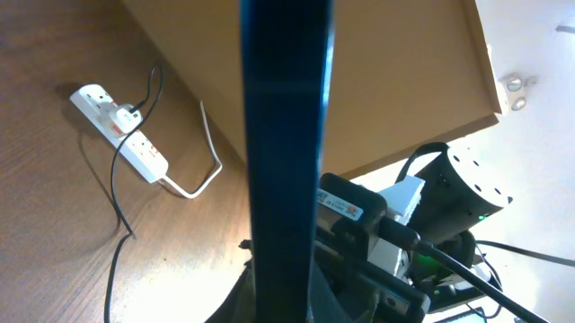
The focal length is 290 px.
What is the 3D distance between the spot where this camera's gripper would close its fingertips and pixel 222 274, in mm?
609

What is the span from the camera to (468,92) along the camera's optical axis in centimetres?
83.1

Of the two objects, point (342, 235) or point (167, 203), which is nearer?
point (342, 235)

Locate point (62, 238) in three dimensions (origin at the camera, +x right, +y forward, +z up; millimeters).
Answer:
(-303, 387, -102)

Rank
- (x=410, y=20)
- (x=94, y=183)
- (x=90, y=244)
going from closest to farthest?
(x=90, y=244)
(x=94, y=183)
(x=410, y=20)

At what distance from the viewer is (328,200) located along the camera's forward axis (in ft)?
0.547

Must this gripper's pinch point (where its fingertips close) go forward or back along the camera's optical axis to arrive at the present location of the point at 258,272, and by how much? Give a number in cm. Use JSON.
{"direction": "back", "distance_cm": 3.6}

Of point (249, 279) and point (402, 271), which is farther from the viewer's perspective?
point (402, 271)

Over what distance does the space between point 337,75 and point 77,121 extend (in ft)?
2.072

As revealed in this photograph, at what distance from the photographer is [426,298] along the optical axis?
7.10 inches

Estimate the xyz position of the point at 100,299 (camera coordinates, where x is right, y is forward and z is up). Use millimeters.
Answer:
(-256, 394, -187)

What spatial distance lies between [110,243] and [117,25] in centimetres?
56.2

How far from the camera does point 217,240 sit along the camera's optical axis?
27.13 inches

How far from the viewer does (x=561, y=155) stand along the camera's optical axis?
7.093 feet

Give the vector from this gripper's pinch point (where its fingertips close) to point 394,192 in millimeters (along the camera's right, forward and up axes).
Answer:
(62, 71, 16)

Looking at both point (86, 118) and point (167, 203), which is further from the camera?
point (167, 203)

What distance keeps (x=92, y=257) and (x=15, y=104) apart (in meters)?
0.244

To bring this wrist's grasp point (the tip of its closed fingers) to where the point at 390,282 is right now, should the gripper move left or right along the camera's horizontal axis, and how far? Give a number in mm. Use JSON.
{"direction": "right", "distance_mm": 66}

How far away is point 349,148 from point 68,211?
2.435 ft

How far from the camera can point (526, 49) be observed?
6.218ft

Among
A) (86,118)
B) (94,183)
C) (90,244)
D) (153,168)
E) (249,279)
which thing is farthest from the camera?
(153,168)

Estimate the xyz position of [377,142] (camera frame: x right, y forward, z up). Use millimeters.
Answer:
(283, 920, 63)

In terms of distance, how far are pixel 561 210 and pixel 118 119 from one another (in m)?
3.144

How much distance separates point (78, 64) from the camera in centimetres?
55.1

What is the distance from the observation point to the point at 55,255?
370 millimetres

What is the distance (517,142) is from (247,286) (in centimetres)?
273.2

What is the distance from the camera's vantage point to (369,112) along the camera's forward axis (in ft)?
2.880
